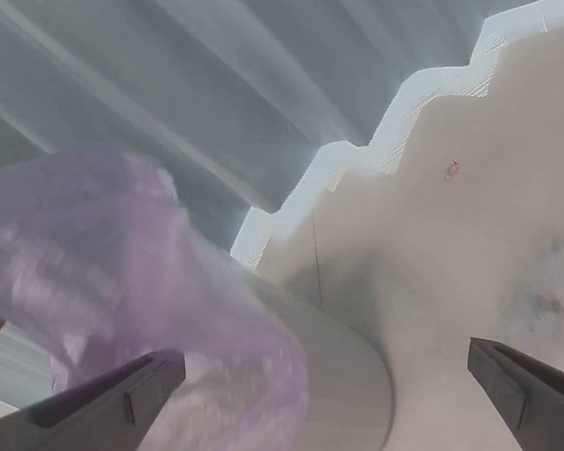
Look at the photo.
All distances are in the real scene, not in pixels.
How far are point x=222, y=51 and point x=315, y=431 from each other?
515 millimetres

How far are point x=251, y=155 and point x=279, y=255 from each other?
186 millimetres

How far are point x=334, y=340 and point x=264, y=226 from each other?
366 millimetres

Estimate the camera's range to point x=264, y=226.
Close to 613 millimetres.

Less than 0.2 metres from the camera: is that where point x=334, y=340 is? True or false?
false

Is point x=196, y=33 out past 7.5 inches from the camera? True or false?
true

